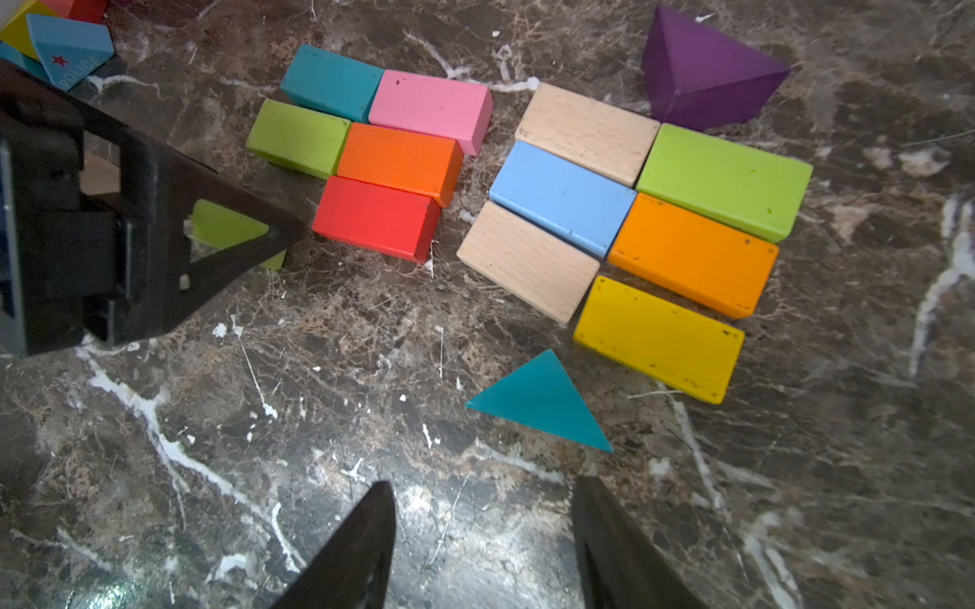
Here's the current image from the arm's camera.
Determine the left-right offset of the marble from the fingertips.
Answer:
16.4 centimetres to the left.
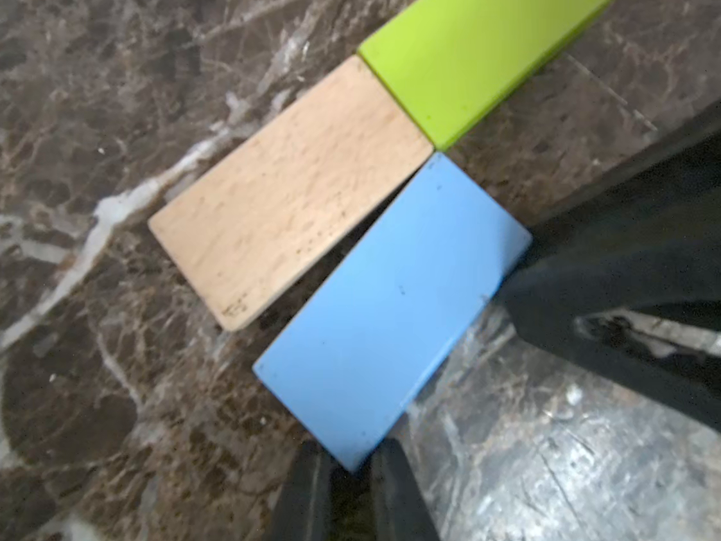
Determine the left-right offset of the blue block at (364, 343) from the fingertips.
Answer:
0.3 centimetres to the right.
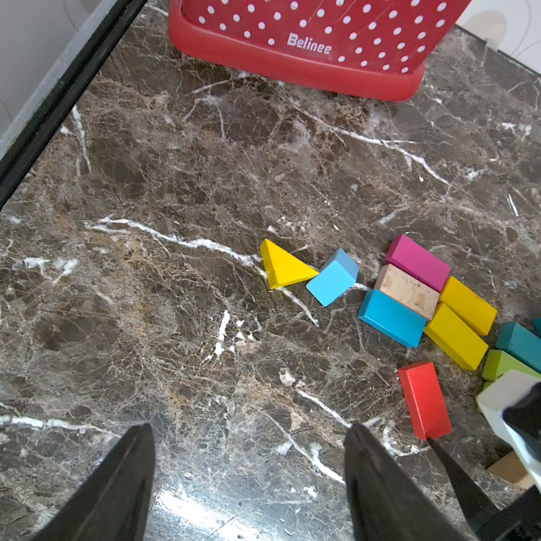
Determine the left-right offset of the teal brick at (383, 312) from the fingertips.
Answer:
13.3 centimetres to the right.
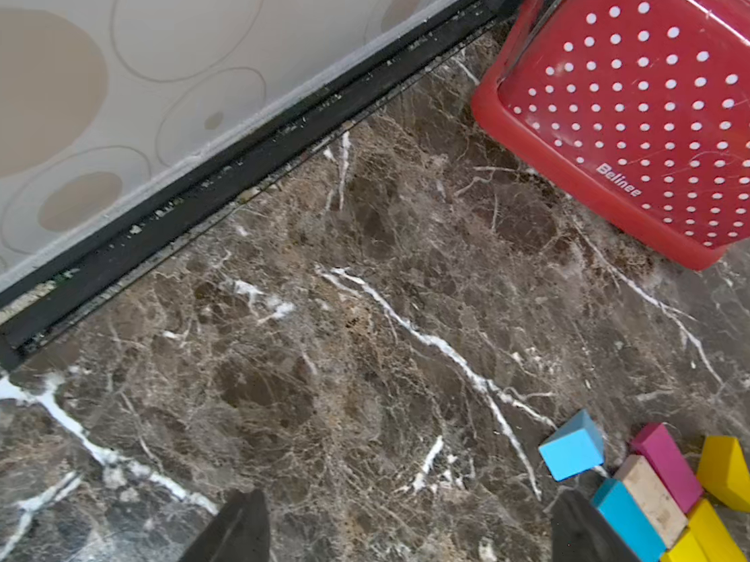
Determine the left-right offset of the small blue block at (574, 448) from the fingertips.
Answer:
13.0 centimetres to the right.
